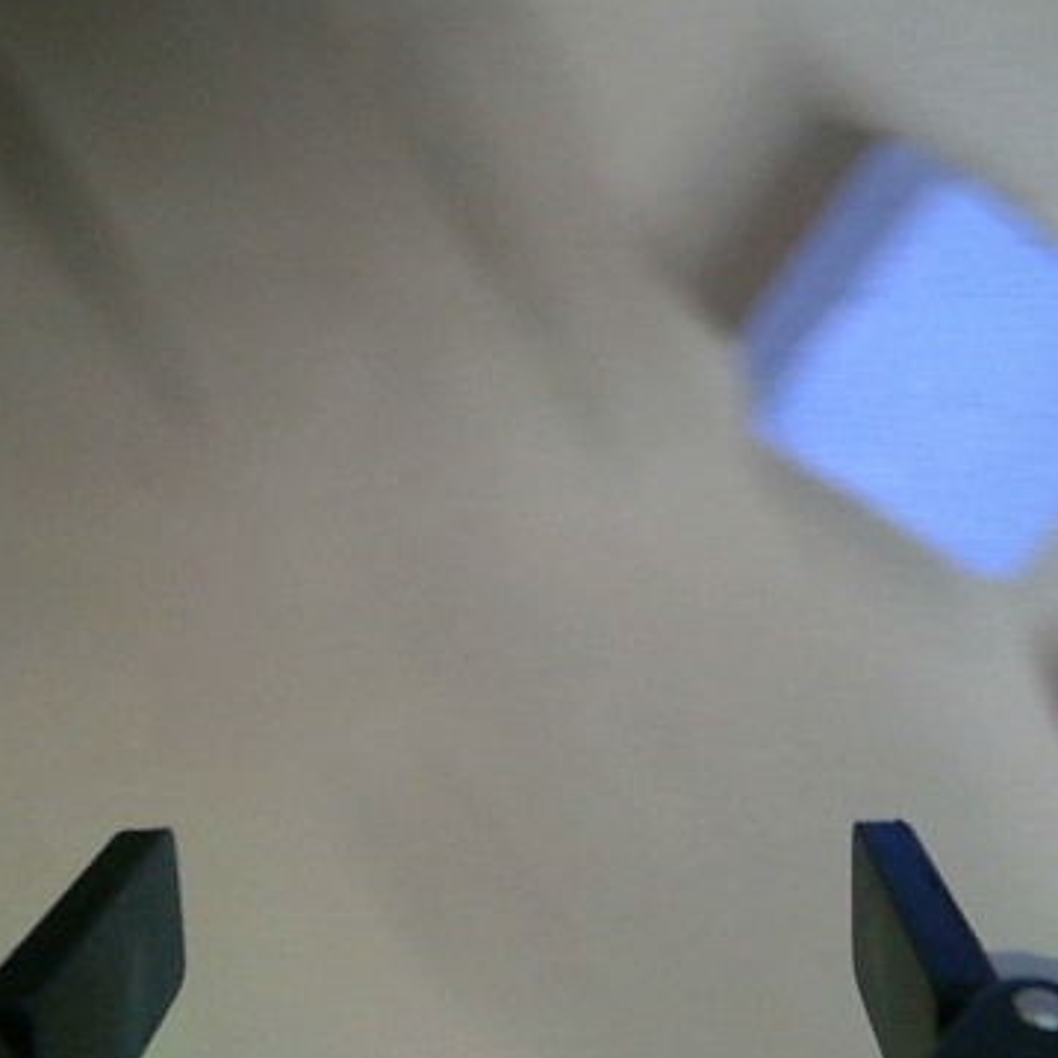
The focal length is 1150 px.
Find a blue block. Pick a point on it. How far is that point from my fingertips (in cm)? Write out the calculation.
Where the fingertips would meet: at (518, 838), depth ~ 16.4 cm
Blue block: at (962, 375), depth ~ 20.6 cm
Ahead = object depth - fingertip depth = 20.6 - 16.4 = 4.2 cm
Right of the fingertips ~ 7.7 cm
Down from the fingertips ~ -6.8 cm
Straight-line distance = sqrt(ahead**2 + right**2 + down**2) = sqrt(4.2**2 + 7.7**2 + (-6.8)**2) = 11.1 cm
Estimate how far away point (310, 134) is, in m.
0.255
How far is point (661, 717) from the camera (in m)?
0.303
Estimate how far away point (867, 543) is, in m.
0.283
